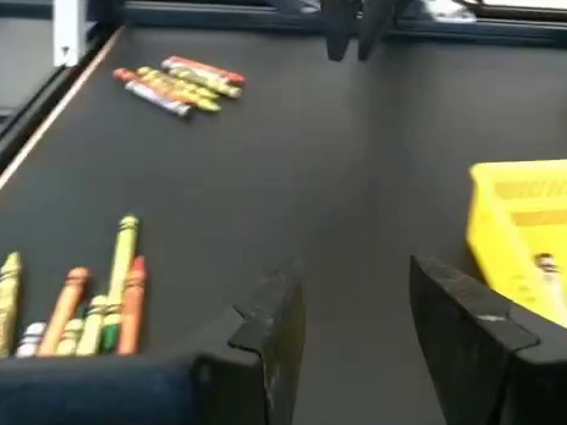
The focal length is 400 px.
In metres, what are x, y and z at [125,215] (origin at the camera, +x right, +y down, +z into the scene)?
(-0.109, 0.002, 0.287)

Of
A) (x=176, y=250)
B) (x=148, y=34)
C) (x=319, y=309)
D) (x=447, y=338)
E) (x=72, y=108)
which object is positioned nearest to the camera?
(x=447, y=338)

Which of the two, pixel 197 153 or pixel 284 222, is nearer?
pixel 284 222

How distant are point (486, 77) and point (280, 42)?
0.24m

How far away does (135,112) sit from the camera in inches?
14.70

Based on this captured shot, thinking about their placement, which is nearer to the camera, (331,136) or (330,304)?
(330,304)

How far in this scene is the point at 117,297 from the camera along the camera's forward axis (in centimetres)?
23.4

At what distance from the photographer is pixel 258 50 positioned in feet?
1.49

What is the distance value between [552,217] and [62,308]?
1.017 feet

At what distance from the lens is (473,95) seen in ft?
1.28

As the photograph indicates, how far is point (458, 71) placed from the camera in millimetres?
423

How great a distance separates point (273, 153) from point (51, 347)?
19.9 centimetres

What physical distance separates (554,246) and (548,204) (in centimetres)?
3.2

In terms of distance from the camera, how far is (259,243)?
0.27 metres

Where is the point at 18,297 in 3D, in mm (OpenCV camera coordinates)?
(-152, 49, 244)

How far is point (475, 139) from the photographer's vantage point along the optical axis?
13.39 inches

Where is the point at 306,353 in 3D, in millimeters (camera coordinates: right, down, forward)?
(13, 76, 216)

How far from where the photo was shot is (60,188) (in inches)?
12.08

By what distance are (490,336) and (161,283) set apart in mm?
216

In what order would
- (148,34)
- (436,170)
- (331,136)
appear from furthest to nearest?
(148,34)
(331,136)
(436,170)

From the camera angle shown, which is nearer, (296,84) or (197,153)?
(197,153)

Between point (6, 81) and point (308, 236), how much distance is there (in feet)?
7.19

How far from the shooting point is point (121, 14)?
0.49 metres
